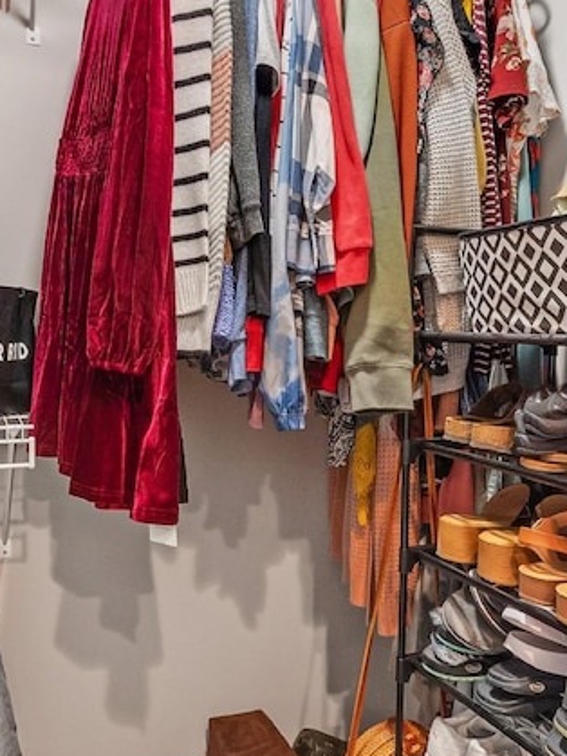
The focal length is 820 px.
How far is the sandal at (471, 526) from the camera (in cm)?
139.2
